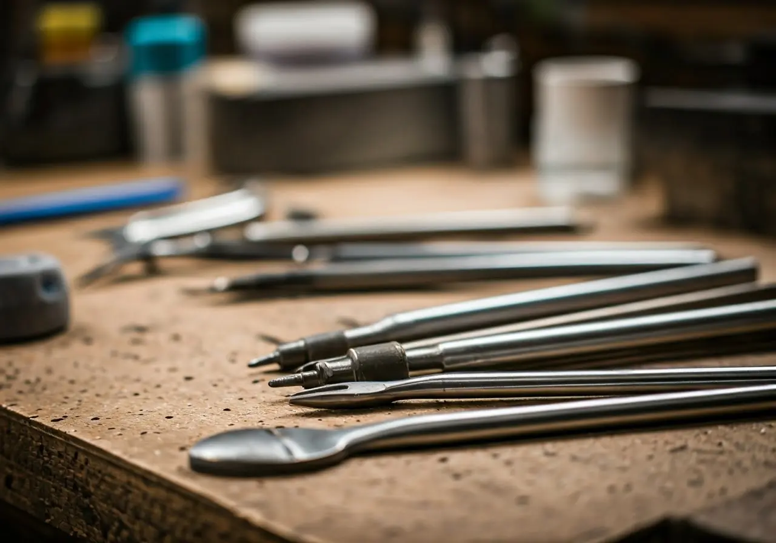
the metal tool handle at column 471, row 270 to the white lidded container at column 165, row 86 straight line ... 0.32 metres
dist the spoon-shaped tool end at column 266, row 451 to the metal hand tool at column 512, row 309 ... 0.12 metres
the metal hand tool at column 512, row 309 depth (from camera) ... 0.46 metres
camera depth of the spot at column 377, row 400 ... 0.40 metres
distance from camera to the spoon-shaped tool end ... 0.37 metres
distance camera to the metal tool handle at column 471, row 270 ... 0.52 metres
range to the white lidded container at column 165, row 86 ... 0.79 metres
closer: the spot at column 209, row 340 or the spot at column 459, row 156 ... the spot at column 209, row 340
